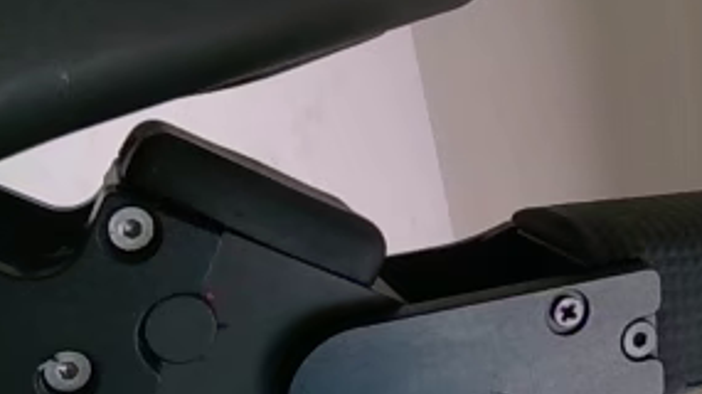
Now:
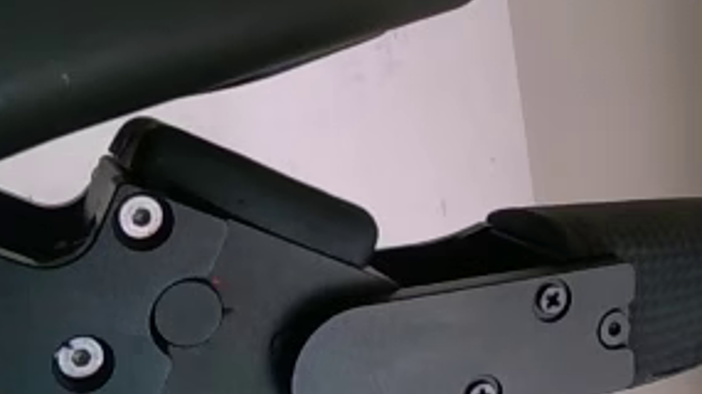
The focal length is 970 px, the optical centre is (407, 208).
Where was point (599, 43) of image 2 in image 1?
[502, 105]
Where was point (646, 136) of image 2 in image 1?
[554, 191]
